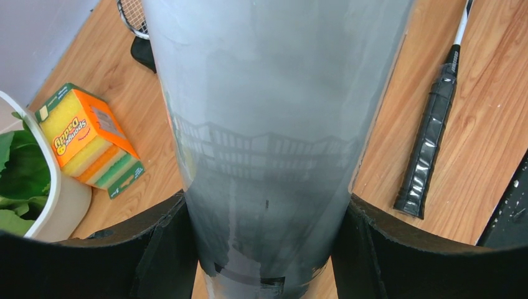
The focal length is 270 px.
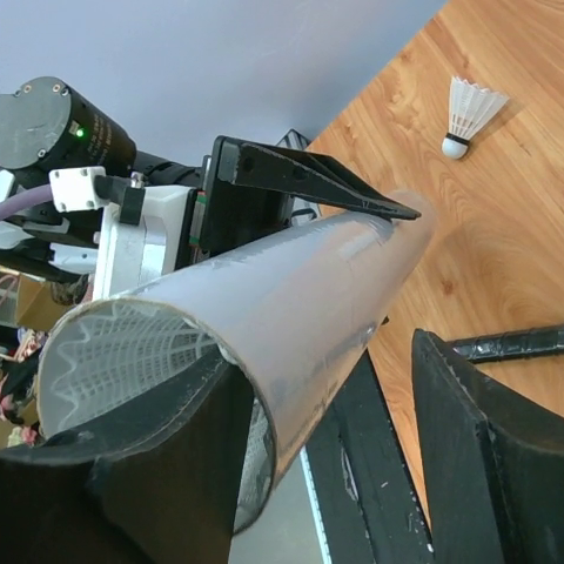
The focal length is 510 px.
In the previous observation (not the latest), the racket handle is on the right.
